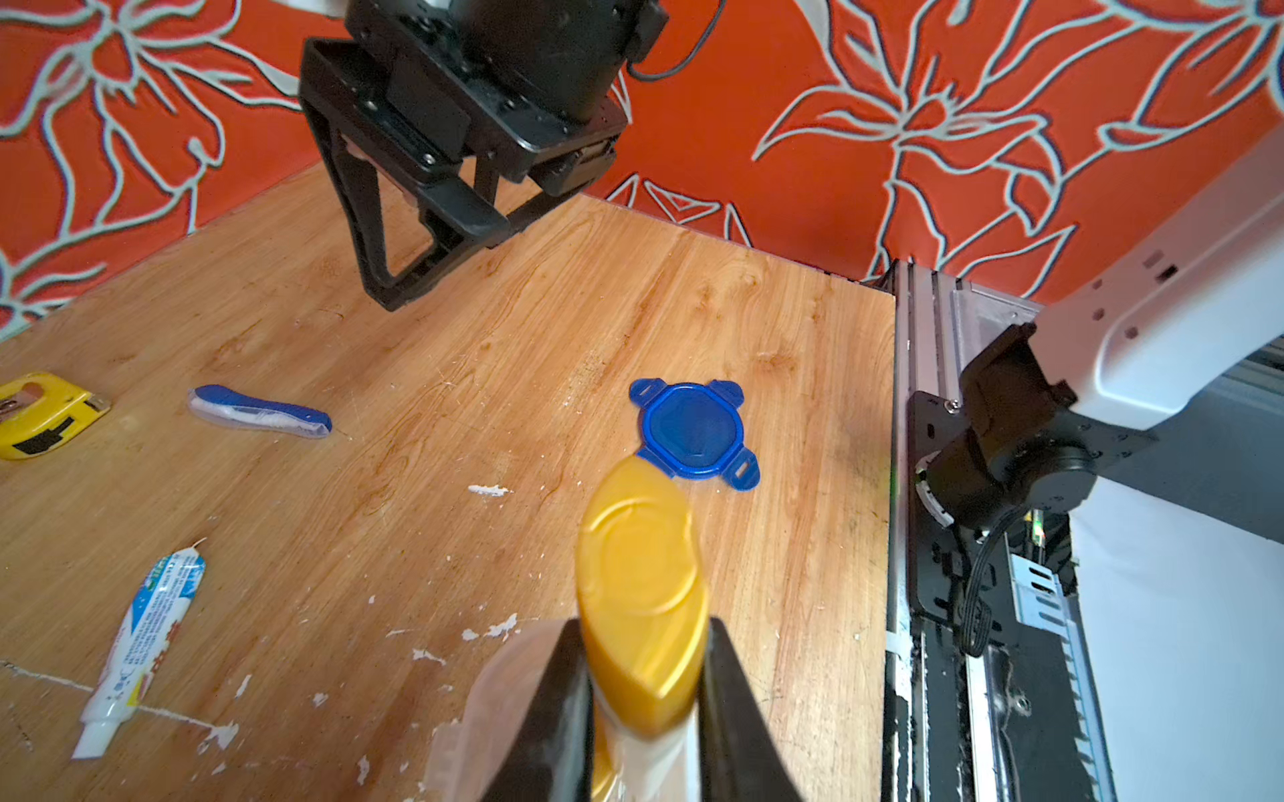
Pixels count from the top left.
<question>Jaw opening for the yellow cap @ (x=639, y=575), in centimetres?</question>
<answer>Roughly 2.3 centimetres</answer>
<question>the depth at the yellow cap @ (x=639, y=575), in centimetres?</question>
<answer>Roughly 8.3 centimetres</answer>
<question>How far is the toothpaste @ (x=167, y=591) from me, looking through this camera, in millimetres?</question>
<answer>Roughly 260 millimetres</answer>
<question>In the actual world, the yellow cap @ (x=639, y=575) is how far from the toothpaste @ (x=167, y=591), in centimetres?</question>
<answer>Roughly 33.9 centimetres</answer>
